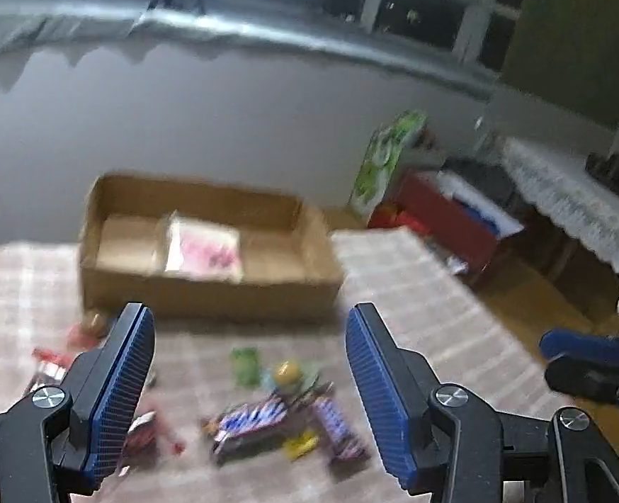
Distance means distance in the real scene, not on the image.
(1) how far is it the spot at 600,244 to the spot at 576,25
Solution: approx 0.791 m
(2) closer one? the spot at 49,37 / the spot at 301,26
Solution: The spot at 49,37, it seems.
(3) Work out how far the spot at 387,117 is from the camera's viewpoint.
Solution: Looks like 1.091 m.
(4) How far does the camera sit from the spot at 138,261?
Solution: Close to 0.439 m.
